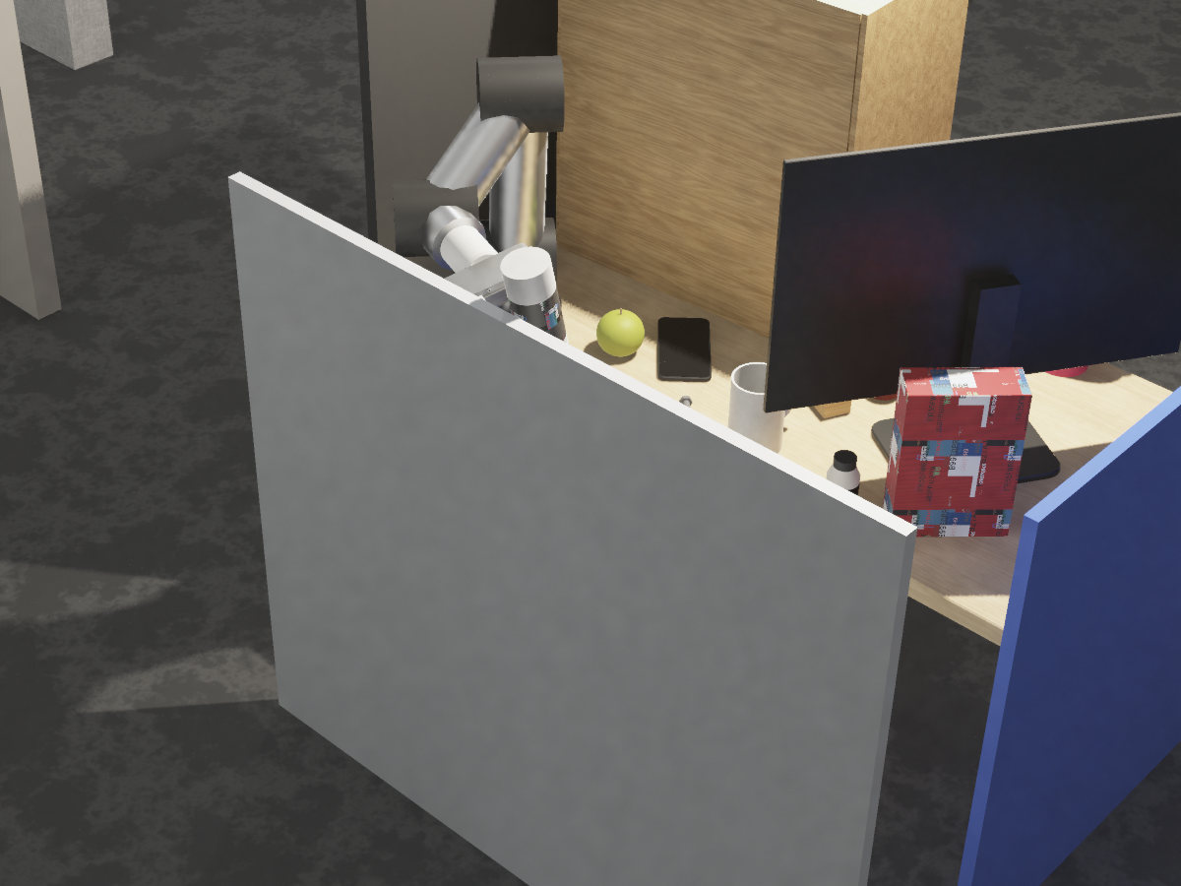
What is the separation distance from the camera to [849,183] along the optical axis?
2.511m

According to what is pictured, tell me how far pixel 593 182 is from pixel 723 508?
0.931 metres

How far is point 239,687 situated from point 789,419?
101.9 centimetres

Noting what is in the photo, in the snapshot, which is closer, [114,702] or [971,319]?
[971,319]

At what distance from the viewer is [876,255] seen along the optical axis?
2.585 meters

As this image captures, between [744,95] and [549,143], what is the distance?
0.489 meters

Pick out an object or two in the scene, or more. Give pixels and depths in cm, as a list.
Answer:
- phone (684, 349): 299.4 cm
- monitor (975, 262): 263.3 cm

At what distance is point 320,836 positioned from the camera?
305.1 centimetres

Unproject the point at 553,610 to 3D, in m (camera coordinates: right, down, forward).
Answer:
(-0.047, 0.212, 2.638)

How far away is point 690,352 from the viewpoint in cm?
298.8

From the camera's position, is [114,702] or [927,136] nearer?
[927,136]

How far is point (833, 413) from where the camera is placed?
287.9 centimetres

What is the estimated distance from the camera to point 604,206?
3.127m

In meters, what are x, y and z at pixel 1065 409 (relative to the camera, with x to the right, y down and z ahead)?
(0.660, -0.047, 2.907)

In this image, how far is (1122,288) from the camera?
8.936 ft

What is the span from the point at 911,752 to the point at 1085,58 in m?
2.520

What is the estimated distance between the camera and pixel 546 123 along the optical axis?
272.9 centimetres

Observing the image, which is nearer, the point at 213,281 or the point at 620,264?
the point at 620,264
